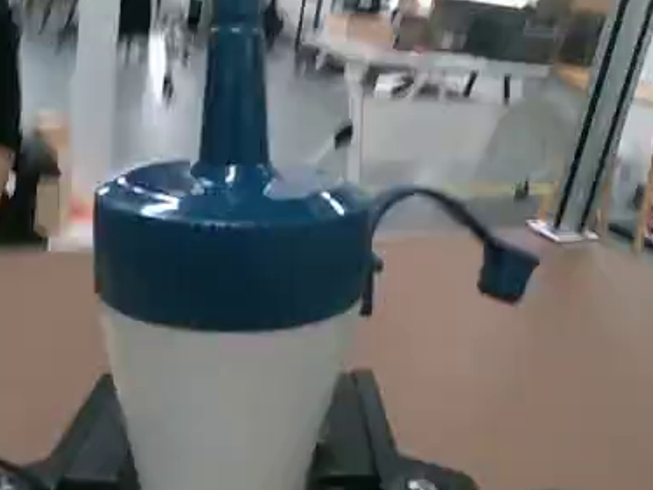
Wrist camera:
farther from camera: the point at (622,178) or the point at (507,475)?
the point at (622,178)
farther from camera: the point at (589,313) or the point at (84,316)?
the point at (589,313)
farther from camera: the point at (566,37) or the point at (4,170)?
the point at (566,37)
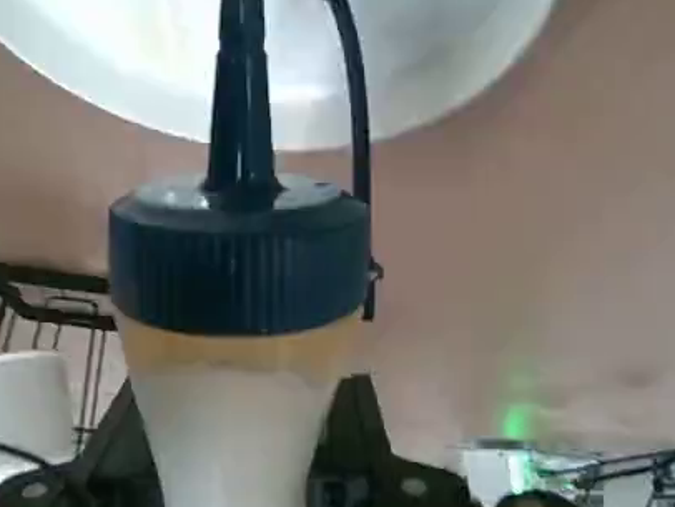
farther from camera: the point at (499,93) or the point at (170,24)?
the point at (499,93)
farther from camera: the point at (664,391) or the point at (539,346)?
the point at (664,391)
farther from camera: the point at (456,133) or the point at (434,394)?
the point at (434,394)
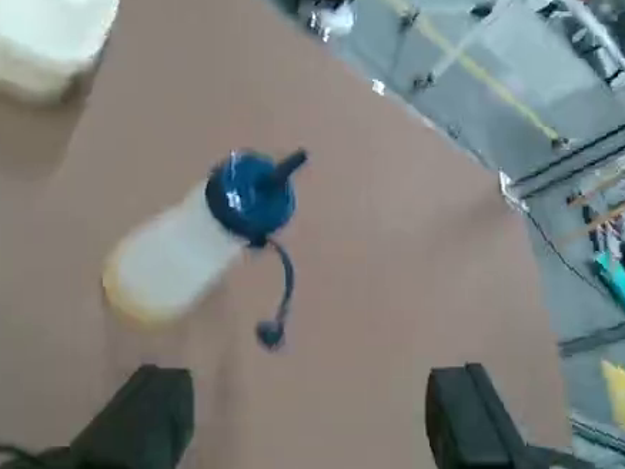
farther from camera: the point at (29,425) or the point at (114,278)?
the point at (114,278)
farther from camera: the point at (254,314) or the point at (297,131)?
the point at (297,131)
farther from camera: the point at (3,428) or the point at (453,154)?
the point at (453,154)
